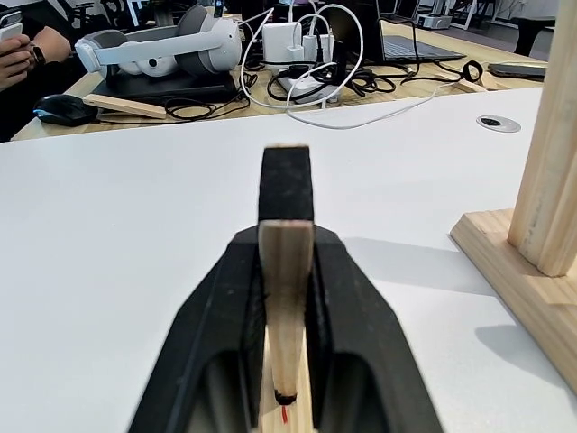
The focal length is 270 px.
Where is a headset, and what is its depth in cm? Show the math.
Position in the image: (203, 45)
Opposite edges: (86, 69), (238, 31)
Apparent span = √((238 − 86)² + (69 − 31)²) = 157 px
Real span ≈ 29.2 cm
Depth = focal length × real span ÷ apparent span = 270 × 29.2 ÷ 157 = 50.2 cm
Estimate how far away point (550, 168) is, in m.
0.157
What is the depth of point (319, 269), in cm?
6.8
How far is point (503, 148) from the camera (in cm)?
36.2
